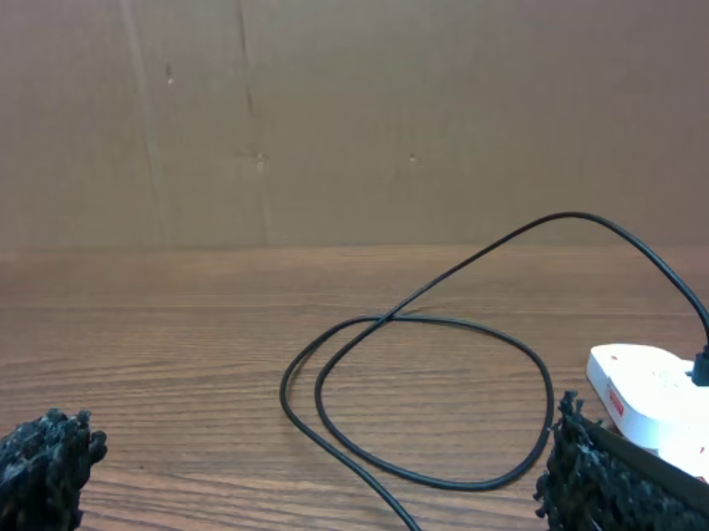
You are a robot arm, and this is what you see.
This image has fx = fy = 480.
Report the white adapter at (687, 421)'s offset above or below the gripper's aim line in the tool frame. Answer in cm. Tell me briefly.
The gripper should go 11.9 cm down.
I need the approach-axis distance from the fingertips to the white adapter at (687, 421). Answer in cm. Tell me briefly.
About 13.4 cm, forward only.
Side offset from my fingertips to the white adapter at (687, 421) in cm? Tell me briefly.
Estimate: 20.2 cm to the right.
